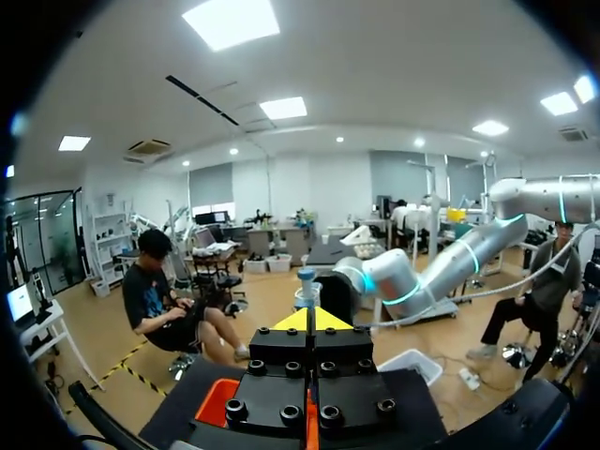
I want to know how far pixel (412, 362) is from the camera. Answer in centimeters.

Roughly 98.8 centimeters.

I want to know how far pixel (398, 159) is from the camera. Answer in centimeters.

Roughly 468.4 centimeters.

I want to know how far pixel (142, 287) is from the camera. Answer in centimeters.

Roughly 91.0 centimeters.

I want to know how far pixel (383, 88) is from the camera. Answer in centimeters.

Roughly 184.7 centimeters.

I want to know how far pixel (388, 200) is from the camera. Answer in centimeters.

Roughly 462.7 centimeters.

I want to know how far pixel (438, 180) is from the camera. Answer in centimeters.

Roughly 462.8 centimeters.

